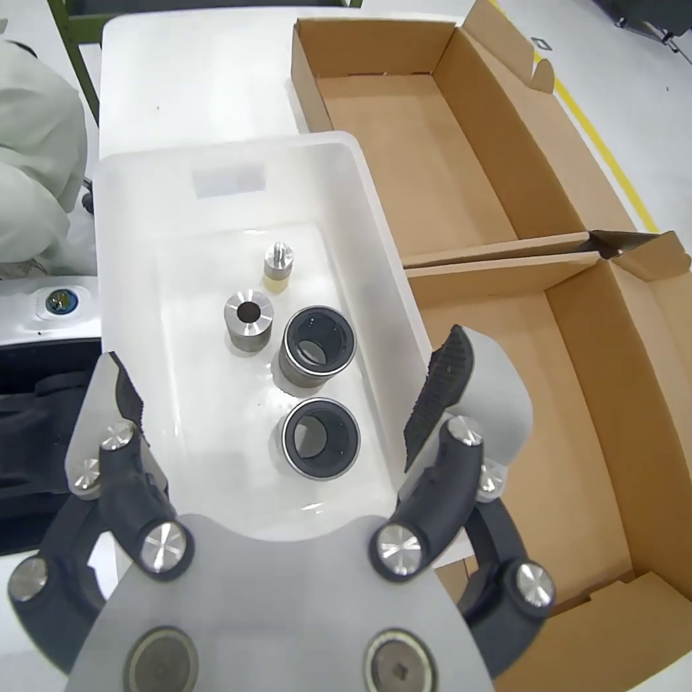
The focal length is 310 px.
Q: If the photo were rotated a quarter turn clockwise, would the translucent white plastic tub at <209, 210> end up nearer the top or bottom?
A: top
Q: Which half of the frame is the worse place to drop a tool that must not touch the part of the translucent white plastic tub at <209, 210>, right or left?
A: left
